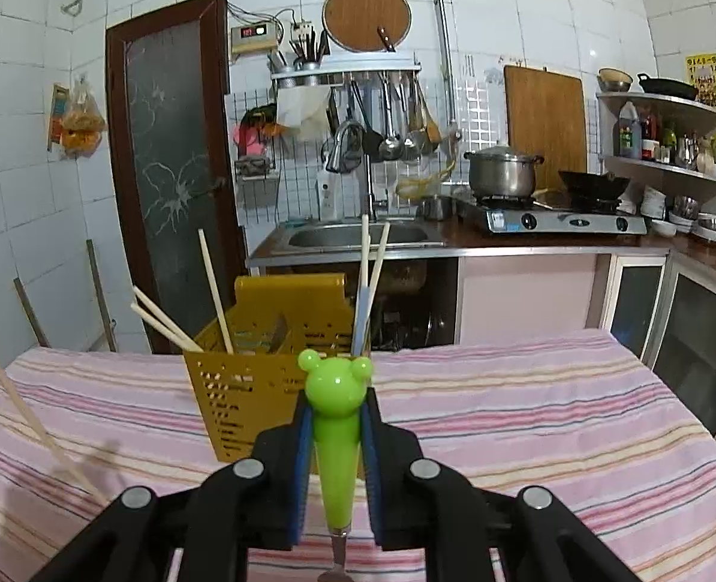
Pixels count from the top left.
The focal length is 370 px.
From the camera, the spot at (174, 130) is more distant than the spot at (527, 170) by 11.8 inches.
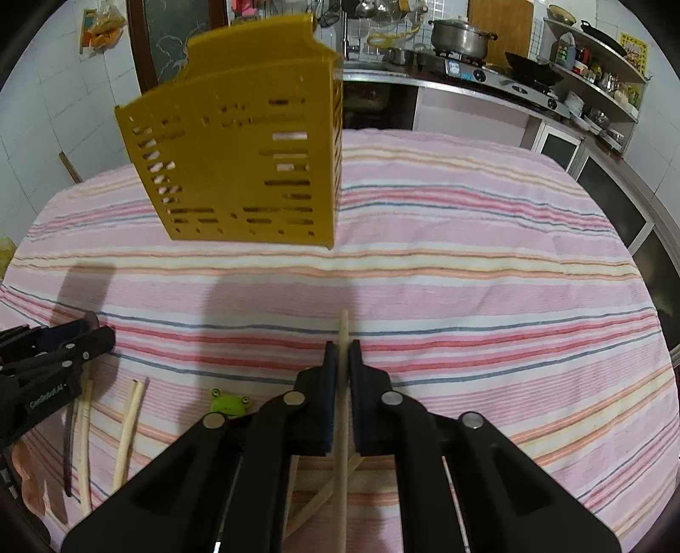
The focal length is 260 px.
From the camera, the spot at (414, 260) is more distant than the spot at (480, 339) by 1.5 inches.
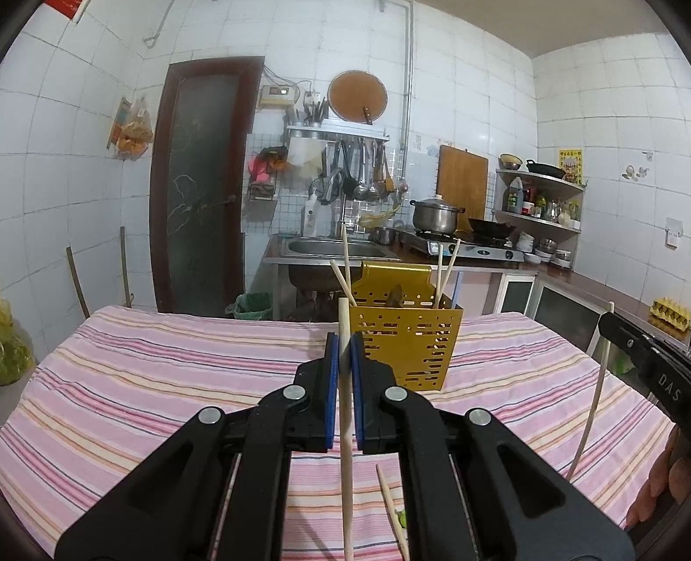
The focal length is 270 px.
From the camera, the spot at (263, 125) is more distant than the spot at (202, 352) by 37.5 inches.
